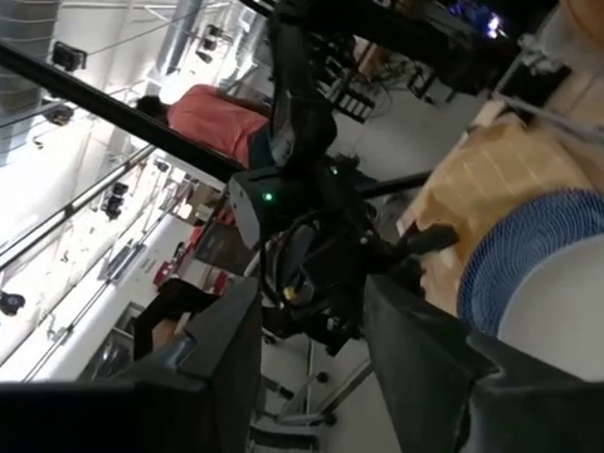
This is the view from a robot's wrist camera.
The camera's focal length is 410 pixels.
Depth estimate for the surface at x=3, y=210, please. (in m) about 2.96 m
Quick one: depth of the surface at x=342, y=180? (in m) about 0.42 m
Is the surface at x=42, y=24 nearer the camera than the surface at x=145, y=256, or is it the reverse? the surface at x=42, y=24
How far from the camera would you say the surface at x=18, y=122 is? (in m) about 2.72 m
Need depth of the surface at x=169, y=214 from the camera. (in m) about 4.78 m
